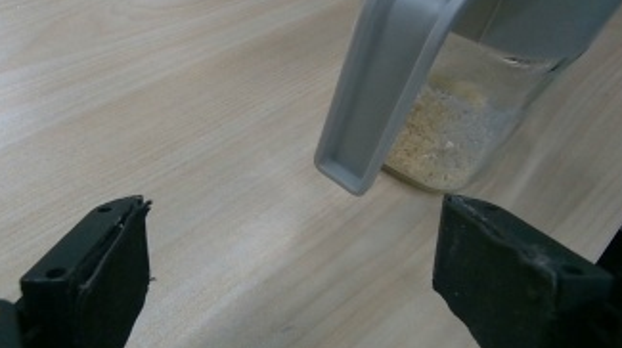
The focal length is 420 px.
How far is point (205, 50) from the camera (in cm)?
22.1
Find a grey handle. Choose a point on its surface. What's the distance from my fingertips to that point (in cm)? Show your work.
Where the fingertips would meet: pixel (295, 217), depth ≈ 11.4 cm
Grey handle: pixel (416, 0), depth ≈ 10.5 cm
Forward = object depth - fingertip depth = 10.5 - 11.4 = -0.9 cm
Right of the fingertips ≈ 3.0 cm
Down from the fingertips ≈ -5.5 cm
Distance = √(forward² + right² + down²) = √((-0.9)² + 3.0² + (-5.5)²) = 6.3 cm
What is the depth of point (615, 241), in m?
0.181
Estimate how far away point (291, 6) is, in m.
0.257
